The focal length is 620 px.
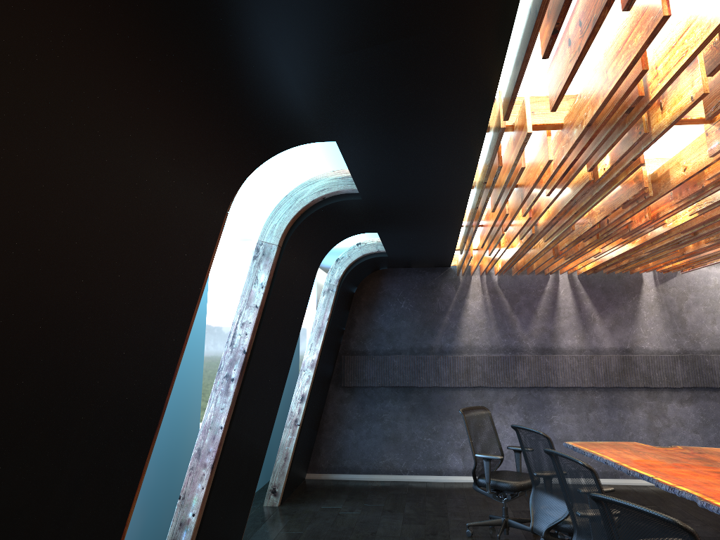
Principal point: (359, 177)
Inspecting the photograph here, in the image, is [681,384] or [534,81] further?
[681,384]

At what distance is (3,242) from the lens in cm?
189

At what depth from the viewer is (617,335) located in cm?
911

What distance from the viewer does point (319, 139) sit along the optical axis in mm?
3628

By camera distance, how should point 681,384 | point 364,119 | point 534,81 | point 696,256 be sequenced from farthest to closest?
point 681,384, point 696,256, point 534,81, point 364,119

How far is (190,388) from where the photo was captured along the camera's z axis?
6091 millimetres

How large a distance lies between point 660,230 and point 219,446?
14.6ft

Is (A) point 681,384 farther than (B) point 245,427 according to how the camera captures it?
Yes

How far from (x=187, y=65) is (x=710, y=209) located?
4333mm

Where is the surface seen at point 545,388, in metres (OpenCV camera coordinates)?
(2.72, 3.09, 9.03)

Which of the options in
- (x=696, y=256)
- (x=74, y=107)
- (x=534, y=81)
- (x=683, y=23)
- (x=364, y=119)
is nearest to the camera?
(x=74, y=107)

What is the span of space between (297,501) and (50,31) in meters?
7.40

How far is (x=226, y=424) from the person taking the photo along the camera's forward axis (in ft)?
15.3

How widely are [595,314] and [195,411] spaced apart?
19.7 ft

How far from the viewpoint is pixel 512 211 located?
5249 millimetres

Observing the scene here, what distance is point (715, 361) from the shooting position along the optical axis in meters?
8.86

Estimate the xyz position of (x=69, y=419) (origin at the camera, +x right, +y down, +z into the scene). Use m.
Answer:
(-1.16, 0.97, 2.48)

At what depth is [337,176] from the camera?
504cm

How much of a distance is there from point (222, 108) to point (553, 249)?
555cm

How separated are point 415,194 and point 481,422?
327cm

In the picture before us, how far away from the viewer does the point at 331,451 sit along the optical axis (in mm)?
9114

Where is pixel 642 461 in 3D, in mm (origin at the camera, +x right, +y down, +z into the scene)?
(2641, 2658, 5769)

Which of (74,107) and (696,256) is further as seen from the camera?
(696,256)
